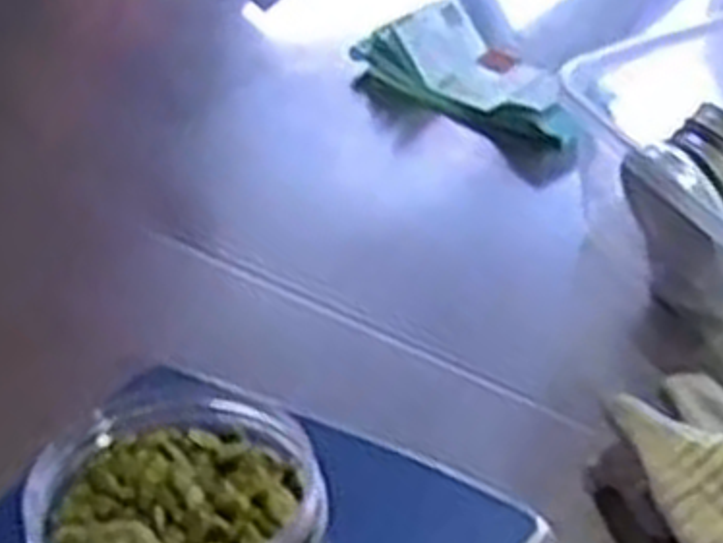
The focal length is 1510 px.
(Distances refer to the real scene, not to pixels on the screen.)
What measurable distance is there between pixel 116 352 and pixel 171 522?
445 millimetres

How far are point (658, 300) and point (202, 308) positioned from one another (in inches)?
10.22

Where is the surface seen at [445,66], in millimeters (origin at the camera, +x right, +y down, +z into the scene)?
(57, -138, 1020)

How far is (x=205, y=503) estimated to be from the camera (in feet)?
1.475

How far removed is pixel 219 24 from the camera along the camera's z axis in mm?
1093

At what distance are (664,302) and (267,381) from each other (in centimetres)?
22.5

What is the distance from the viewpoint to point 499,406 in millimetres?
783

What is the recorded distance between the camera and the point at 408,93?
101.8cm

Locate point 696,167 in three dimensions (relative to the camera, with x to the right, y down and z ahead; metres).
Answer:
(0.171, -0.053, 0.761)

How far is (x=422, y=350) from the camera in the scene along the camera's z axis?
80.9cm

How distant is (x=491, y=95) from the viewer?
1009mm

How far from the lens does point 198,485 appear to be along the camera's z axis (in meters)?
0.461

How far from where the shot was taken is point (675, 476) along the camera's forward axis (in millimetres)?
650

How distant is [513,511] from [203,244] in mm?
375

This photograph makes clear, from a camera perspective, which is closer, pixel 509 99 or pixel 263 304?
pixel 263 304

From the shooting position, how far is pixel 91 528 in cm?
44.2

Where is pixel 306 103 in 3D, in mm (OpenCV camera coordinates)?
(-36, -112, 1016)

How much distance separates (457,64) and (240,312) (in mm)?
262

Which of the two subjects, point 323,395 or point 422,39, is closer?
point 323,395

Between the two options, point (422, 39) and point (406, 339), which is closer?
point (406, 339)

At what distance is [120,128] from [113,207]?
10.8cm
